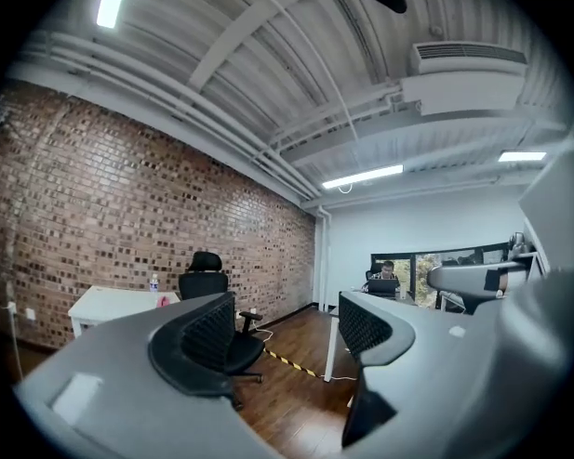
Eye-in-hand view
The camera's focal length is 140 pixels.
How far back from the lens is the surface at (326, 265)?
3.04 m
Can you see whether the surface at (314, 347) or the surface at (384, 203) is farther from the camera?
The surface at (384, 203)
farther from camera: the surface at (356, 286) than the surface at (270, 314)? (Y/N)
Y
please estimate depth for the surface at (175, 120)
1.05 m
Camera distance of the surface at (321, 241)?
3.44 m
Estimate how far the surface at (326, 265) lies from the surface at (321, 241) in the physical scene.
0.65 m
